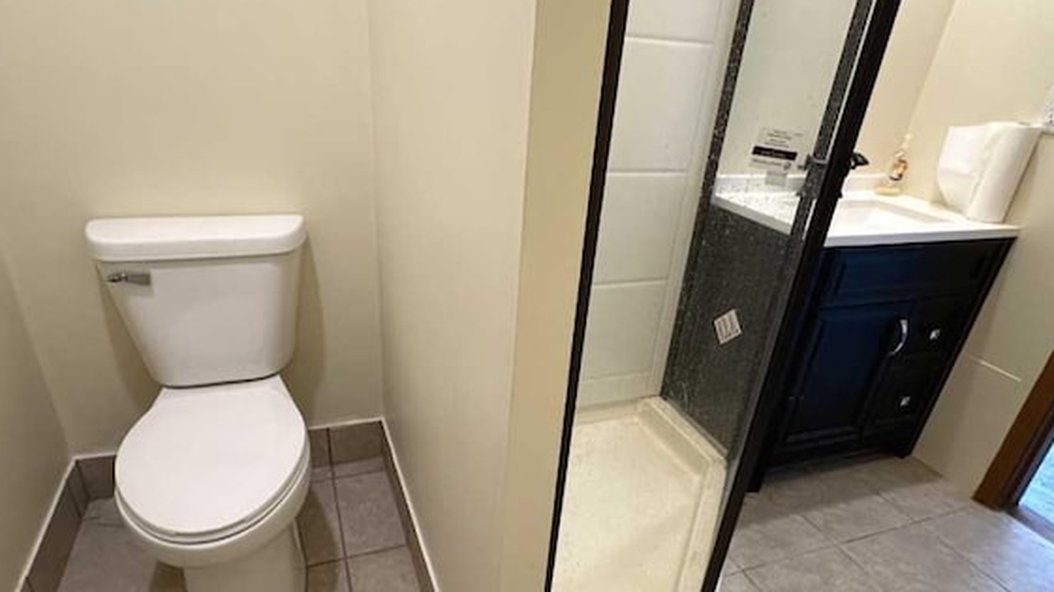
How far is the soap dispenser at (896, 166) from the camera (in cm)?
212.3
